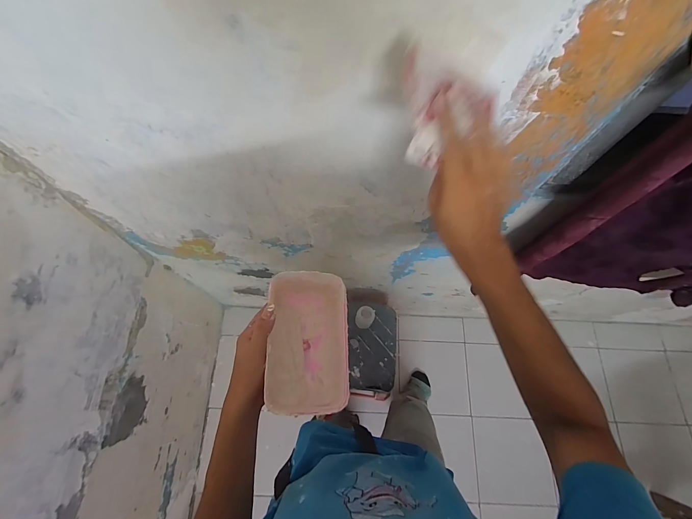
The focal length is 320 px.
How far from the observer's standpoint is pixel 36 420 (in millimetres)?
572

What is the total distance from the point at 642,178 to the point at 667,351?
1.643m

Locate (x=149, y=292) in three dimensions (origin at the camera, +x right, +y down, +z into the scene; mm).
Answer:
(-552, 94, 898)

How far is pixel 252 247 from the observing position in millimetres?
823

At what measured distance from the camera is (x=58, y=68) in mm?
378

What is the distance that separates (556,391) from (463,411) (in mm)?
1207

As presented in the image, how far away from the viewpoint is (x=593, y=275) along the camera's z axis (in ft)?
2.701

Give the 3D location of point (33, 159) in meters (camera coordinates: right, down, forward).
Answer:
(-0.513, -0.165, 0.527)

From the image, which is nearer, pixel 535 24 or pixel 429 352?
pixel 535 24

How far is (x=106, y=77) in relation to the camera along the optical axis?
387 mm

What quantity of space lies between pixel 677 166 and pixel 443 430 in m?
1.352

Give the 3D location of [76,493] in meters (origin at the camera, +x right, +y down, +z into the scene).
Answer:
(-0.555, 0.483, 0.661)

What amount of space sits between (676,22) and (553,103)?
0.109 metres

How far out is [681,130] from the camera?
346 mm

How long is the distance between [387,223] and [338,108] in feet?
1.045

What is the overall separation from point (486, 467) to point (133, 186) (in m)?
1.510

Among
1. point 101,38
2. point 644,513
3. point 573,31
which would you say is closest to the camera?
point 644,513

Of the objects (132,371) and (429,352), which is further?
(429,352)

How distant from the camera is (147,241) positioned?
2.630 ft

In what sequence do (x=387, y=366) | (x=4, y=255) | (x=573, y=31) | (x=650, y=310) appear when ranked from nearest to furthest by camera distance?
(x=573, y=31) → (x=4, y=255) → (x=387, y=366) → (x=650, y=310)

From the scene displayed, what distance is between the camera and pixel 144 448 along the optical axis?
888 millimetres

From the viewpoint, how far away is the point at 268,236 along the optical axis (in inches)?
29.96

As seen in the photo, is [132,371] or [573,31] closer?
[573,31]
